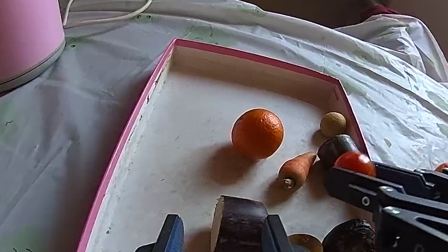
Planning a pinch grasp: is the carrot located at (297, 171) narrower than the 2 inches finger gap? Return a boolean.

true

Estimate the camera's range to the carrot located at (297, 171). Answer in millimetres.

around 197 millimetres

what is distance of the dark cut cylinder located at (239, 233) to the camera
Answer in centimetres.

around 14.2 centimetres

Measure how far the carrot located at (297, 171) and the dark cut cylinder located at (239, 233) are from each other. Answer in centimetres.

around 7.6 centimetres

